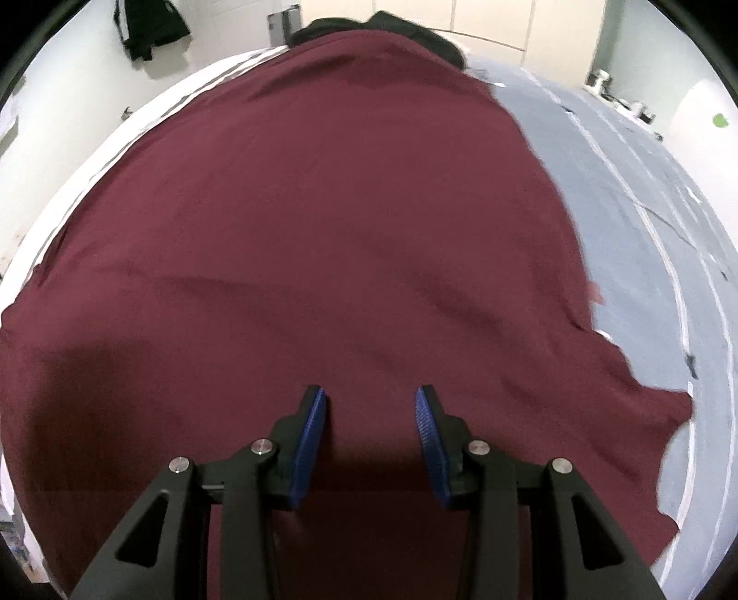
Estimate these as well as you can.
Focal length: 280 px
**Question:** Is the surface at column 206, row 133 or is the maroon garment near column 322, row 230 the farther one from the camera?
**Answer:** the surface at column 206, row 133

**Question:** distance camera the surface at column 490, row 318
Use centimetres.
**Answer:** 14.7 centimetres

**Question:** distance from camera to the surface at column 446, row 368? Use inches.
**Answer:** 5.4 inches

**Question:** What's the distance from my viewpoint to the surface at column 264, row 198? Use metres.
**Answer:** 0.196 metres

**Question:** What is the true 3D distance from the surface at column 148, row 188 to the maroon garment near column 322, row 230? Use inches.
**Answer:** 9.2 inches

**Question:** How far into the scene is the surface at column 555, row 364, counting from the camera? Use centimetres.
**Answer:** 13.3 centimetres

